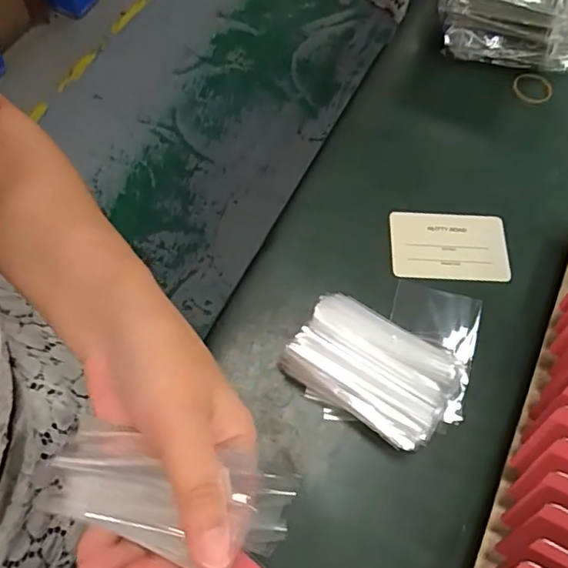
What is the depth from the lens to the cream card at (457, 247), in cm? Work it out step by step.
Edge pixels: (390, 244), (507, 250)
Real span parallel to the image plane ≈ 8.6 cm
Span in pixels = √((507 - 390)² + (250 - 244)²) = 117 px
Focal length ≈ 540 px
Depth = focal length × real span / span in pixels = 540 × 8.6 / 117 = 39.7 cm
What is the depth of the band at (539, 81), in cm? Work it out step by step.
Edge pixels: (511, 88), (553, 88)
Real span parallel to the image plane ≈ 3.5 cm
Span in pixels = 553 - 511 = 42 px
Depth = focal length × real span / span in pixels = 540 × 3.5 / 42 = 45.0 cm
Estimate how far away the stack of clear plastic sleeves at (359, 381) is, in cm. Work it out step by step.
Edge pixels: (300, 328), (442, 418)
Real span parallel to the image plane ≈ 10.5 cm
Span in pixels = √((442 - 300)² + (418 - 328)²) = 168 px
Depth = focal length × real span / span in pixels = 540 × 10.5 / 168 = 33.8 cm
